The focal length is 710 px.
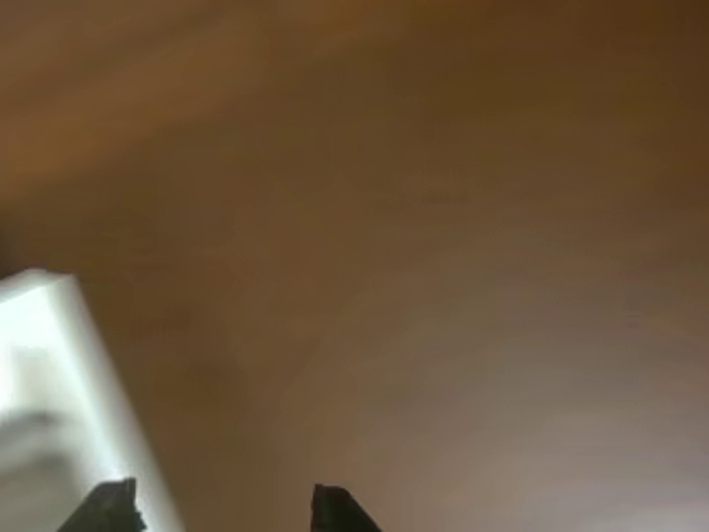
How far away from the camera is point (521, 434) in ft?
1.12

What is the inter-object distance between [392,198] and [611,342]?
0.12m

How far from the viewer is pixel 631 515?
13.72 inches

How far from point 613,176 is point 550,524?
160mm

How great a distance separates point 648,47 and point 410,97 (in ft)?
0.36

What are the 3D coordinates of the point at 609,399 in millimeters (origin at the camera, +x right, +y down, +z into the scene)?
(112, 60, 347)

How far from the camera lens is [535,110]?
34.4cm

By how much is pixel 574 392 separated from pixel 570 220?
0.08 m

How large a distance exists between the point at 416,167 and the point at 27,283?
0.587 ft

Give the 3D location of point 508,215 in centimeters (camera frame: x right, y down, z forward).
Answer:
(6.7, -2.3, 34.1)

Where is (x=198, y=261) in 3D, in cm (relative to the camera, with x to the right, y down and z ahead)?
(-7.2, -0.2, 31.7)

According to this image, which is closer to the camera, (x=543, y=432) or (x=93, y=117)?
(x=93, y=117)

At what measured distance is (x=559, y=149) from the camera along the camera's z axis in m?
0.34

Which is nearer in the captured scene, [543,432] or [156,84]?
[156,84]

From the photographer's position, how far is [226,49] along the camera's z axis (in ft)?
1.05

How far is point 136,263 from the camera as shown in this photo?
31.3cm

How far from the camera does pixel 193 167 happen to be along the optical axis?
0.32m

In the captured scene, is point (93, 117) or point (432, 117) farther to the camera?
point (432, 117)

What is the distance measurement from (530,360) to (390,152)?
11.3cm

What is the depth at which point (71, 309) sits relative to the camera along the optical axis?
1.008ft

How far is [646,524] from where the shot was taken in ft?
1.15
